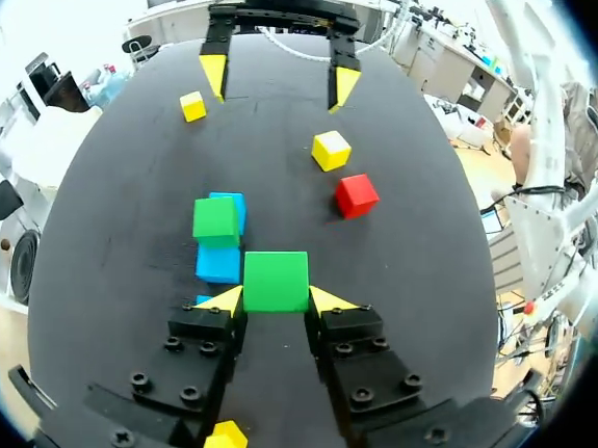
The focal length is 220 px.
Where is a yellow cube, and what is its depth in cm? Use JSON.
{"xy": [331, 150], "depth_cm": 22.2}
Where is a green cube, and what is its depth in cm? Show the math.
Location: (276, 274)
Edges: (243, 282), (308, 282)
Size in pixels = 308 - 243 = 65 px
Physical size ~ 3.1 cm
Depth = focal length * physical size / size in pixels = 220 * 3.1 / 65 = 10.5 cm
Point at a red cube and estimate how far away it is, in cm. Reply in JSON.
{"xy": [356, 195], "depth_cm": 19.7}
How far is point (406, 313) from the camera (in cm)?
17.0
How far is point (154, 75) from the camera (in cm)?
38.9
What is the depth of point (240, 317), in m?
0.09
